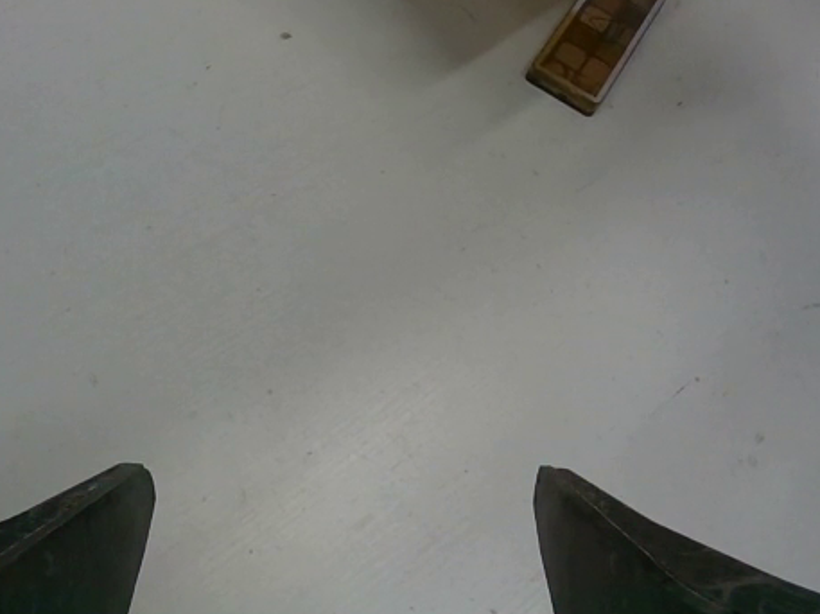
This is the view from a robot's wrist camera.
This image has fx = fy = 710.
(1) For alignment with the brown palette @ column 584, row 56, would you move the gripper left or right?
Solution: right
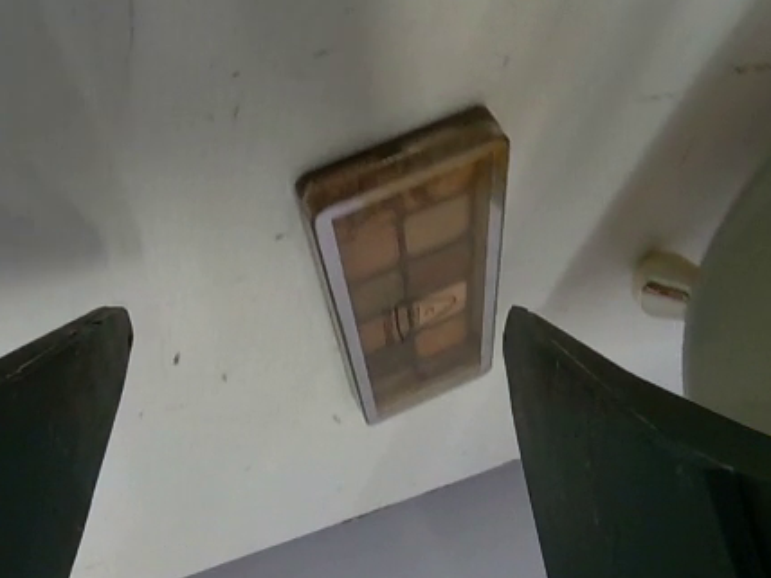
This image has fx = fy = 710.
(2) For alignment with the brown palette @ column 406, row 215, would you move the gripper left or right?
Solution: right
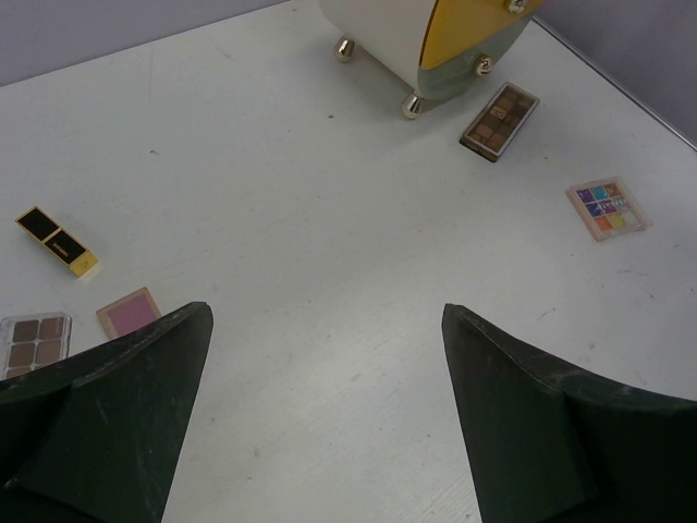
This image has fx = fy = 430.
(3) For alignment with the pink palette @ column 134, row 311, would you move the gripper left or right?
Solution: left
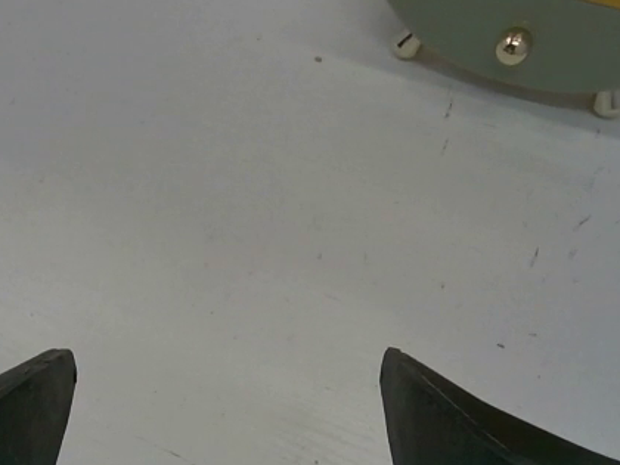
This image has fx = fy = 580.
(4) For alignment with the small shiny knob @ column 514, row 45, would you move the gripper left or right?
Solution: right
